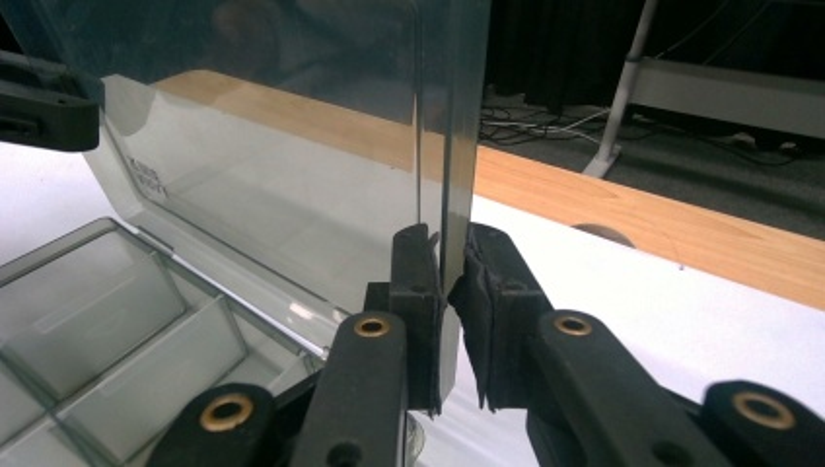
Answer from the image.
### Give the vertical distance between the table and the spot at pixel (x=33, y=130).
0.097 meters

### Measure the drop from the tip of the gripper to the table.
0.095 meters

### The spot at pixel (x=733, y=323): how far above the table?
0.000 meters

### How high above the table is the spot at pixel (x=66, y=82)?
0.105 meters

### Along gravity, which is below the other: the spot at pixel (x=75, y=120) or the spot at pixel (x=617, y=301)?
the spot at pixel (x=617, y=301)

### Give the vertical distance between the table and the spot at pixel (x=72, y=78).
0.105 meters

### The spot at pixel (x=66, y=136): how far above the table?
0.092 meters

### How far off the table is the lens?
0.174 meters

